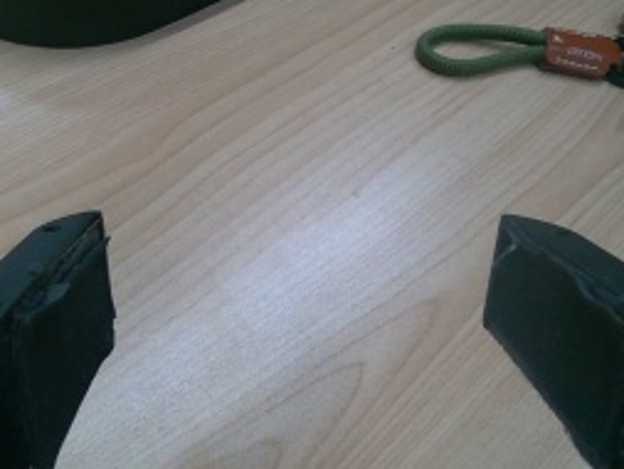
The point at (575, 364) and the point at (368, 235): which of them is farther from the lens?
the point at (368, 235)
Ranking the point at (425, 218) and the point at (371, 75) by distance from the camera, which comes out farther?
the point at (371, 75)
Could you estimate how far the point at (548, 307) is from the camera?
9.2 centimeters
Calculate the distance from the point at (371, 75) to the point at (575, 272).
19.7 centimeters
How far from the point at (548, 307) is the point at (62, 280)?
8.0 centimeters
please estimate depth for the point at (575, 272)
8.6 centimeters
